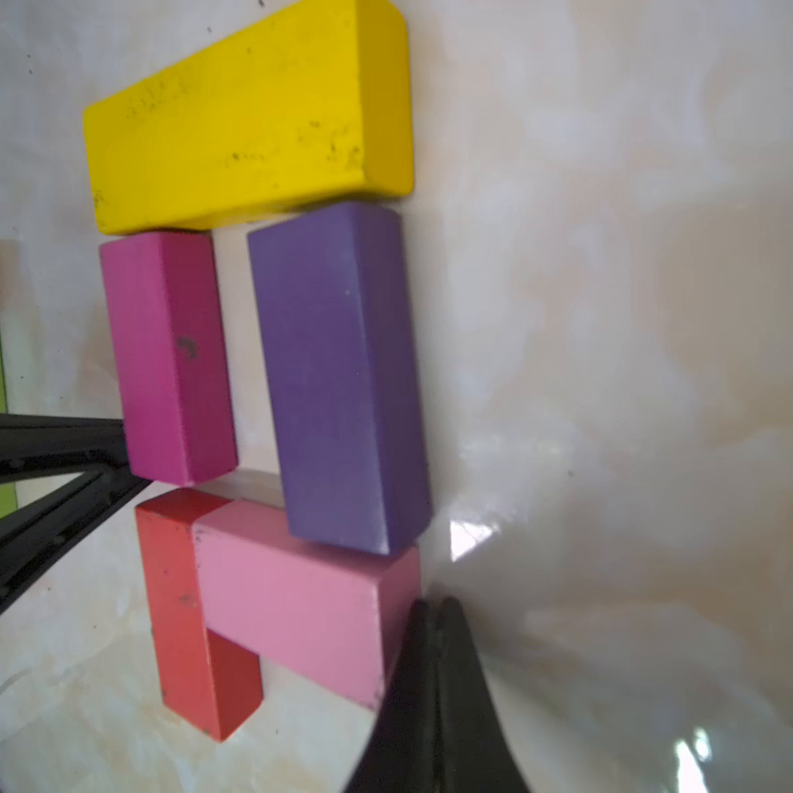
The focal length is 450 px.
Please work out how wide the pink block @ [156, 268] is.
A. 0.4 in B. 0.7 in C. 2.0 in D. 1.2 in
D. 1.2 in
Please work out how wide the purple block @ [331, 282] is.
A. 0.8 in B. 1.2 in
B. 1.2 in
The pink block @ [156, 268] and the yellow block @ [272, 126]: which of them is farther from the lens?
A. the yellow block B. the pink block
B. the pink block
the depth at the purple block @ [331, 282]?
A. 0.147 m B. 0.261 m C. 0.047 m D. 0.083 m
D. 0.083 m
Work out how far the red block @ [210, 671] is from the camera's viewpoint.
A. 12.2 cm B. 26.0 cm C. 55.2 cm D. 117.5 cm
A. 12.2 cm
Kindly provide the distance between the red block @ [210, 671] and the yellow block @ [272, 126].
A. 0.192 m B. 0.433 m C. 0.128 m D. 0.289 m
C. 0.128 m
